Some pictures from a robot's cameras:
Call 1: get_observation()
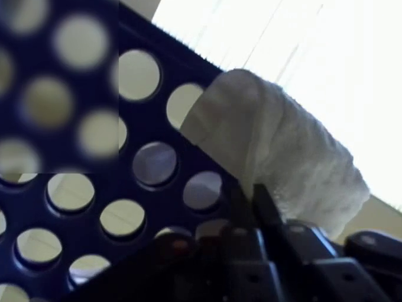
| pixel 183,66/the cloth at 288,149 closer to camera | cloth at 288,149 |
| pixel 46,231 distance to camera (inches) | 9 |
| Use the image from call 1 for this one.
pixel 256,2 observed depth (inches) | 53 |
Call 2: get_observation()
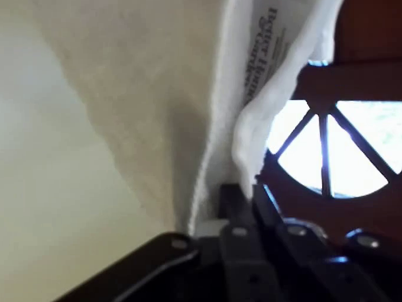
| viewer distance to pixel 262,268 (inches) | 4 |
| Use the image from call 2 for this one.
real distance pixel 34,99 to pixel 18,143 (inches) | 6 |
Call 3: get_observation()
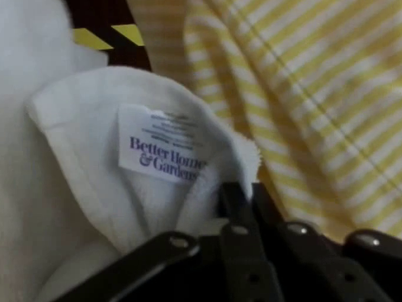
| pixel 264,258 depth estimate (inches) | 4 |
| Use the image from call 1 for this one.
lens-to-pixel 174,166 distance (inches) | 9 |
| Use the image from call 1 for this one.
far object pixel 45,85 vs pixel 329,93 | pixel 329,93 |
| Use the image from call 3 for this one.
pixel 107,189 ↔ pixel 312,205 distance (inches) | 3 |
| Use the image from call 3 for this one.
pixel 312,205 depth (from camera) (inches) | 7 |
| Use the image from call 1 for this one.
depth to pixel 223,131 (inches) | 7 |
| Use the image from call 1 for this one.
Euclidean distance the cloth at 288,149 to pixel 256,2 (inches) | 50 |
